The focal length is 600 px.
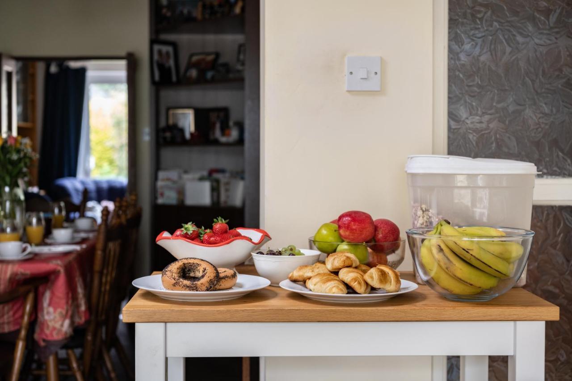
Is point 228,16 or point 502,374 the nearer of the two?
point 502,374

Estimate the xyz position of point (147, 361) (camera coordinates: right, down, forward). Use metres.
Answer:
(-0.24, 0.29, 1.02)

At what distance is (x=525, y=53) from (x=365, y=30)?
0.43 metres

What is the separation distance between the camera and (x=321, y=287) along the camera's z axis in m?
1.05

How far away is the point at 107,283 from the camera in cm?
252

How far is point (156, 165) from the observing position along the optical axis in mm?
4434

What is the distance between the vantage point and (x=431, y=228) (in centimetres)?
121

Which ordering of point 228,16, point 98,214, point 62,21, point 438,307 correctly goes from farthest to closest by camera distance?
point 98,214
point 62,21
point 228,16
point 438,307

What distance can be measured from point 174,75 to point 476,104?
318 centimetres

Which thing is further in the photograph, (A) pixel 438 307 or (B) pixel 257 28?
(B) pixel 257 28

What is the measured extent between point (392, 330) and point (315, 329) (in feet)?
0.44

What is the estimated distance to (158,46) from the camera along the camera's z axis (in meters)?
4.26

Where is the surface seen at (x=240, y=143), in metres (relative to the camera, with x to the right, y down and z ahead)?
(-0.32, -0.33, 4.18)

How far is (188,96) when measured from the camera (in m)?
4.49

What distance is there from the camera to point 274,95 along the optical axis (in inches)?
61.2

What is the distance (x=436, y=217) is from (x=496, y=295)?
0.25 metres

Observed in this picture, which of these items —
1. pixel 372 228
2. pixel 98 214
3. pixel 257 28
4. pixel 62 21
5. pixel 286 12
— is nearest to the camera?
pixel 372 228

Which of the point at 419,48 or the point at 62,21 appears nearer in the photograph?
the point at 419,48

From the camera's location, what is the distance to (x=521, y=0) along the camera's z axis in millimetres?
1565

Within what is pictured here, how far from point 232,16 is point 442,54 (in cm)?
268

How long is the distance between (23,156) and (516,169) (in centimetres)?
241

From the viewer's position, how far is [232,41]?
442 cm

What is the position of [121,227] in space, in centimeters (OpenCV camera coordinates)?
(-71, 16, 257)
